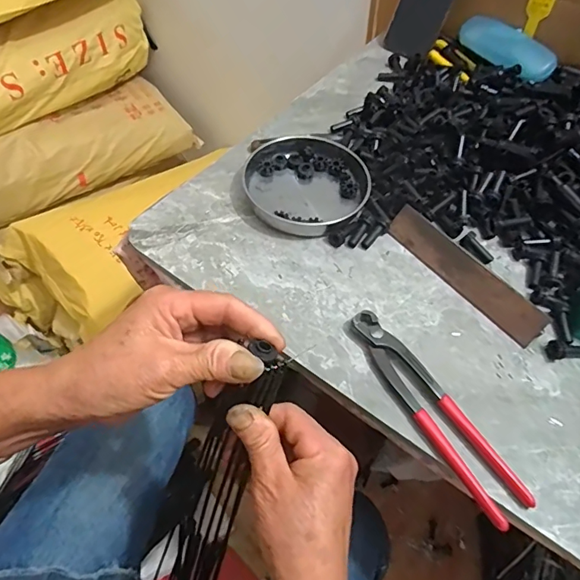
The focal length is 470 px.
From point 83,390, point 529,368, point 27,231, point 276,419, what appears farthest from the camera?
point 27,231

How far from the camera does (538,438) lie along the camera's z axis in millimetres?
405

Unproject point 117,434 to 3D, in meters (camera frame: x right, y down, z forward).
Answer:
(-0.176, 0.148, 0.479)

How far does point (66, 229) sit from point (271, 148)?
0.670m

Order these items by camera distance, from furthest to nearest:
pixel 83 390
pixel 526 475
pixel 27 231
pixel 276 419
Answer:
pixel 27 231
pixel 526 475
pixel 276 419
pixel 83 390

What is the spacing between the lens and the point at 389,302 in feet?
1.552

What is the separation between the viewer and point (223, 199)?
0.538 meters

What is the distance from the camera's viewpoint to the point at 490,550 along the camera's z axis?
1076 mm

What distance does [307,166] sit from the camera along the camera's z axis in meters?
0.567

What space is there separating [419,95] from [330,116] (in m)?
0.125

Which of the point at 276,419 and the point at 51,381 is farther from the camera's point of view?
the point at 276,419

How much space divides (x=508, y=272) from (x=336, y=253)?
18.7cm

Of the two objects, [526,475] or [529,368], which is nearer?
[526,475]

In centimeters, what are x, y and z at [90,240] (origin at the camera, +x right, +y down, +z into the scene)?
(-45.1, -11.3, 105.5)

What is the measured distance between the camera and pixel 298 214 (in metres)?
0.528

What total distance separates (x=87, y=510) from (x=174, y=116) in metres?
1.079

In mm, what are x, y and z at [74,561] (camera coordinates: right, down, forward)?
(-201, 253, 440)

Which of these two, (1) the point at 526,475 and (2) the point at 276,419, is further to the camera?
(1) the point at 526,475

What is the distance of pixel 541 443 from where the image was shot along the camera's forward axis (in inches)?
15.86

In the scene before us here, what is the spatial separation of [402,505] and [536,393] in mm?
806

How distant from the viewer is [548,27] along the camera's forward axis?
0.708 meters

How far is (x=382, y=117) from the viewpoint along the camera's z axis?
61.6 cm

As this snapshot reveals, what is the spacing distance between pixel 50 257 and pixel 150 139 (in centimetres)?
41.3
